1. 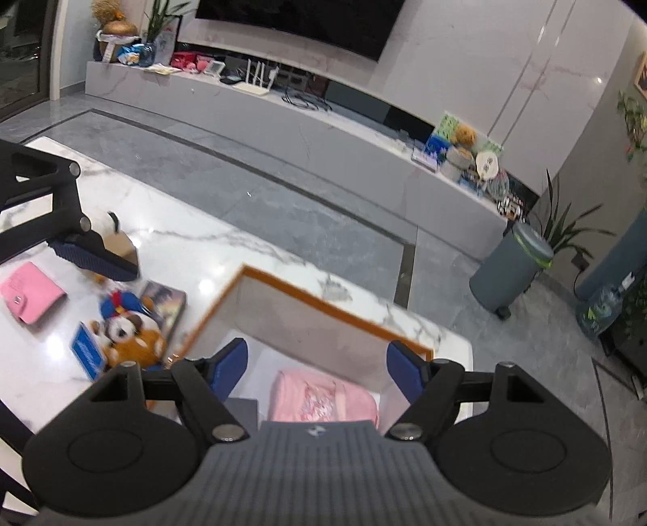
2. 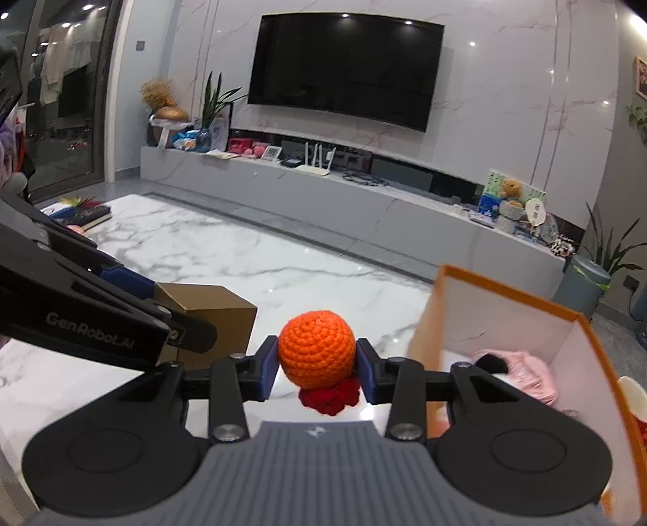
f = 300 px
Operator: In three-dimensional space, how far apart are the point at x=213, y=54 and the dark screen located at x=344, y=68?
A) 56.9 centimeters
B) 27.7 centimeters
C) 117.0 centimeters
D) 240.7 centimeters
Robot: C
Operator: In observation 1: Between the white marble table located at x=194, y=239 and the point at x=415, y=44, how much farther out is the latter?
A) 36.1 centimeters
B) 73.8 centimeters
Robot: B
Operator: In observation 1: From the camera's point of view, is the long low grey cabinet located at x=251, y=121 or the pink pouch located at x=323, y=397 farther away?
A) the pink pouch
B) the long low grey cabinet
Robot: B
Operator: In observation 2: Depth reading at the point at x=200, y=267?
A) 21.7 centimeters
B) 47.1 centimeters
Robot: B
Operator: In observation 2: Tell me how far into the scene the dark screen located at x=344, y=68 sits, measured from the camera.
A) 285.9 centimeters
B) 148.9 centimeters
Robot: B
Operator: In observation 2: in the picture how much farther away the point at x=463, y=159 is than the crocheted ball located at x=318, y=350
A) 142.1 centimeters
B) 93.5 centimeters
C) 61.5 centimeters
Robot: A
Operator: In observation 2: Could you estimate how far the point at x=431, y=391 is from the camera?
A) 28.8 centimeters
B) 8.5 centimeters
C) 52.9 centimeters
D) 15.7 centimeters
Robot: B
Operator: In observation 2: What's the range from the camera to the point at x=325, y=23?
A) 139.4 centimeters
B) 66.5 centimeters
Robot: A
